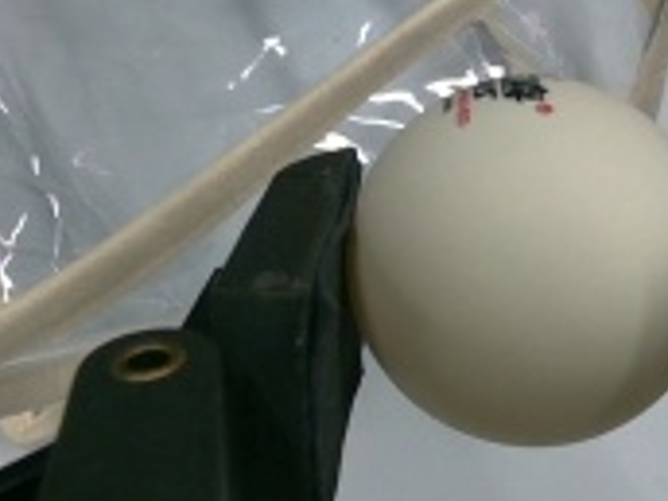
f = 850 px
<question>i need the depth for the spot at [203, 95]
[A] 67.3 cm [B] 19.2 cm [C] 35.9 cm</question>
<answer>C</answer>
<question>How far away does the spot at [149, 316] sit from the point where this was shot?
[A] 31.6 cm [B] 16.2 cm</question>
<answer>A</answer>
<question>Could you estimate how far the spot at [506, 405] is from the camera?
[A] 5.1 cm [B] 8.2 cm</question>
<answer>B</answer>
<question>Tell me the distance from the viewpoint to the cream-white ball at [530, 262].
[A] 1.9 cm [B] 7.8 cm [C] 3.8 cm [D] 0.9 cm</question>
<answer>B</answer>
